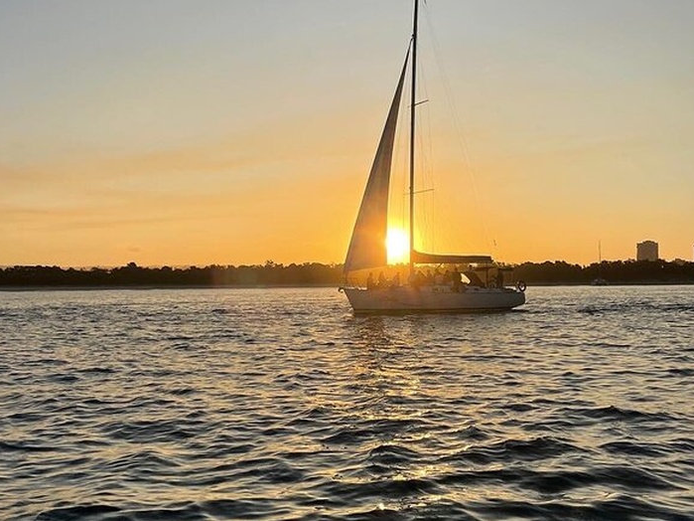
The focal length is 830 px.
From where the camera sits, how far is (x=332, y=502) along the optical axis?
1097 centimetres

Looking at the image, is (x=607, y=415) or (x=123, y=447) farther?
(x=607, y=415)

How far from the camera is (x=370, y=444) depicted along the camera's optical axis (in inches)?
582

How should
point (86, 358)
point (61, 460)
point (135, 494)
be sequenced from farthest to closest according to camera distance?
1. point (86, 358)
2. point (61, 460)
3. point (135, 494)

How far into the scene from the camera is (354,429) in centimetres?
1648

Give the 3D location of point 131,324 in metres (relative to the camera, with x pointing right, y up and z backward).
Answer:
(-14.87, -4.42, -57.09)

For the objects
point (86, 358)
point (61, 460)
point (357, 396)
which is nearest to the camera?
point (61, 460)

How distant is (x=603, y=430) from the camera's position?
53.1ft

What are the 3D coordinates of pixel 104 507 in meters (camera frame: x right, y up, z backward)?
(-3.18, -3.24, -10.85)

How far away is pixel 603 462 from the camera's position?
43.7 feet

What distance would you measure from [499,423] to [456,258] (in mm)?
43197

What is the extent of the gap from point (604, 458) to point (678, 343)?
2637cm

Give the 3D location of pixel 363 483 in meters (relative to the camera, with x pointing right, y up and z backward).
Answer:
(0.24, -3.20, -11.97)

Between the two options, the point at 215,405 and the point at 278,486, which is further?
the point at 215,405

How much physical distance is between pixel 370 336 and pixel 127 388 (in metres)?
20.3

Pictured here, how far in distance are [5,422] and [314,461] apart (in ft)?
26.7

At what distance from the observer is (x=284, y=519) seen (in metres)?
10.2

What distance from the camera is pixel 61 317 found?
2687 inches

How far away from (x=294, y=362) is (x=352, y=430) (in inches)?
557

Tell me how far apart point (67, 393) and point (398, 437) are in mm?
11130

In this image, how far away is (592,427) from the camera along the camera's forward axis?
648 inches

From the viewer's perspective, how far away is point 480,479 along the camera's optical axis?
478 inches

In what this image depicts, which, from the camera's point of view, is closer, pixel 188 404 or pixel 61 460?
pixel 61 460
